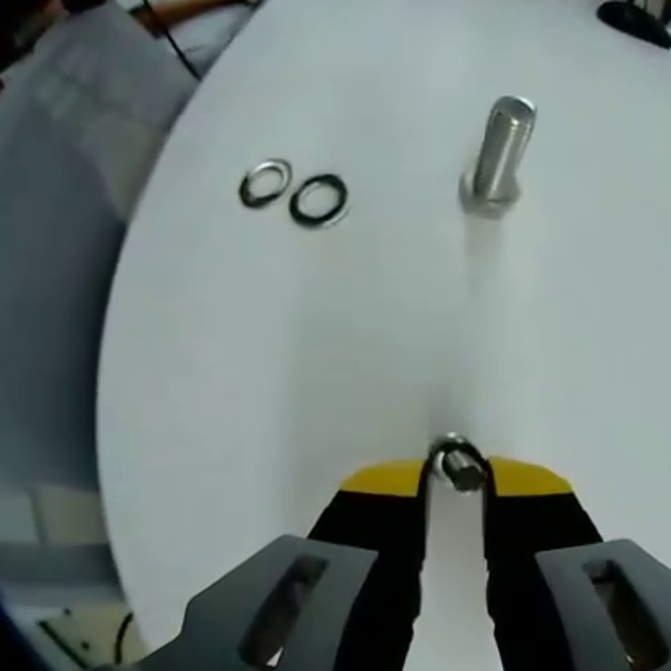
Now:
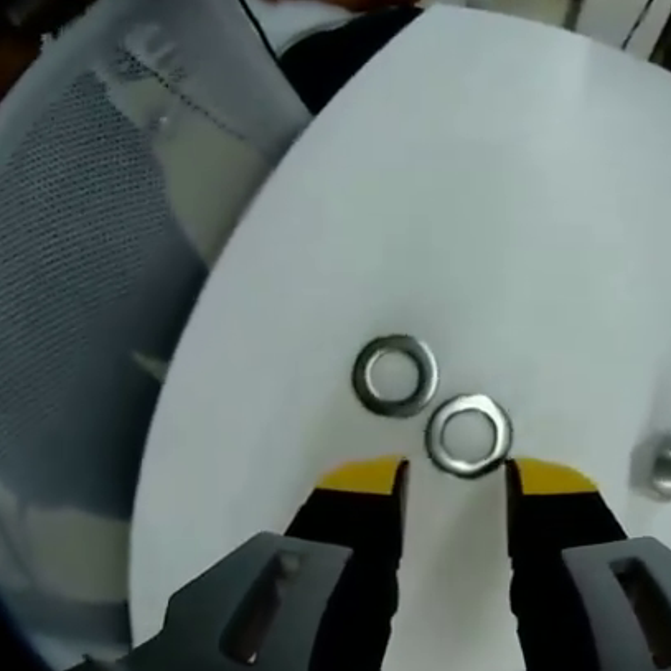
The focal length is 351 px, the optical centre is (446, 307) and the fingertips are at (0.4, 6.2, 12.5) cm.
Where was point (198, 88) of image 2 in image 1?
[114, 92]
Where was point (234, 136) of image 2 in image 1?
[143, 118]
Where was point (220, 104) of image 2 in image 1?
[132, 102]
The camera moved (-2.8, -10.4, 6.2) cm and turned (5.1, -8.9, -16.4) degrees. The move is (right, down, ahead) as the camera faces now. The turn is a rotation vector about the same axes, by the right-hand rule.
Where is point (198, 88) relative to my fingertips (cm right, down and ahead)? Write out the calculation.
Match in image 1: (114, 92)
Lens distortion: too large to triangulate
Depth ≈ 13.3 cm
Right of the camera ≈ -14.2 cm
Down from the camera ≈ -12.6 cm
From the fingertips = (right, down, depth) − fingertips = (-14.2, -12.6, 13.3) − (0.4, 6.2, 12.5) = (-14.6, -18.8, 0.8) cm
Would closing now pinch that exact spot? no
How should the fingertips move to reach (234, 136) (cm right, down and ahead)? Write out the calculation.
Match in image 1: (143, 118)
Lens distortion: too large to triangulate
Depth ≈ 16.8 cm
Right of the camera ≈ -13.0 cm
Down from the camera ≈ -10.5 cm
From the fingertips = (right, down, depth) − fingertips = (-13.0, -10.5, 16.8) − (0.4, 6.2, 12.5) = (-13.4, -16.7, 4.3) cm
Would closing now pinch that exact spot? no
